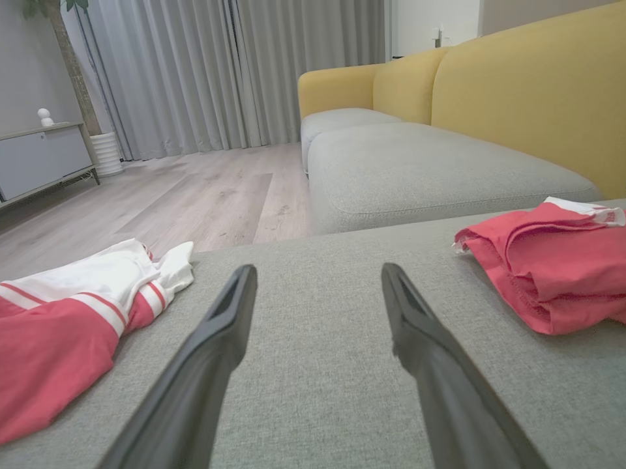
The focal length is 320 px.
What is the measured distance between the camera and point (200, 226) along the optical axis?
5.004 ft

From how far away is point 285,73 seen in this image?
10.959 feet

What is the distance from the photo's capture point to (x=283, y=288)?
29.7 cm

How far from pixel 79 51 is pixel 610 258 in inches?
164.23

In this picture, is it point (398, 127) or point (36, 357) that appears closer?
point (36, 357)

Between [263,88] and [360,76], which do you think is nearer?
[360,76]

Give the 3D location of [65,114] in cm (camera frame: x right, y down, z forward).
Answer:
(-212.8, -103.7, 273.7)

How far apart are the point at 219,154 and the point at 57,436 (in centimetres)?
342.4

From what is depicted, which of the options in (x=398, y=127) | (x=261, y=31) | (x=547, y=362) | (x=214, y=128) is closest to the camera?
(x=547, y=362)

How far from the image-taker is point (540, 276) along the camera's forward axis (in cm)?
19.4

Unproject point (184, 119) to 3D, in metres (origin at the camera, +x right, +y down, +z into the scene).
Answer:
(-1.376, -1.230, 3.457)

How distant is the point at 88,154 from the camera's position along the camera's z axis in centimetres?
250.3

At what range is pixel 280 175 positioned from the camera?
2273 mm

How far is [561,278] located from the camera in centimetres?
18.9

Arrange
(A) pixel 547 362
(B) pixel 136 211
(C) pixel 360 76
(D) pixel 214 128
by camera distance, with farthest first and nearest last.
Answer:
(D) pixel 214 128 → (C) pixel 360 76 → (B) pixel 136 211 → (A) pixel 547 362

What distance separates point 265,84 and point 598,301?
3.624 meters

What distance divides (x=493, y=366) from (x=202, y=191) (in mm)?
2103

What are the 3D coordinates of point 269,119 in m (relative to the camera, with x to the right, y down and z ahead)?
(-0.468, -1.243, 3.504)

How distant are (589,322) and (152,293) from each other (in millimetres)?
328

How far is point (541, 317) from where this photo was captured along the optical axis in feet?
0.668

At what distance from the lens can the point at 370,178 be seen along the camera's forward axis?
68.9 cm

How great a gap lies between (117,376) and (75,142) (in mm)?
2817

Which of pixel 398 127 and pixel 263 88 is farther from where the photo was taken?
pixel 263 88
